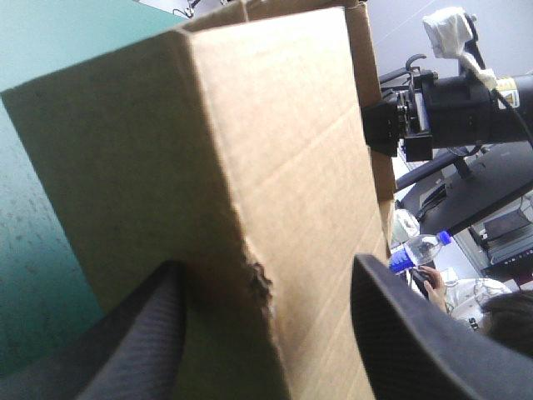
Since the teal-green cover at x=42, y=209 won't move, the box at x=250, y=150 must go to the left in the image to meet it.
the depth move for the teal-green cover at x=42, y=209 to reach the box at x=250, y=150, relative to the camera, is closer
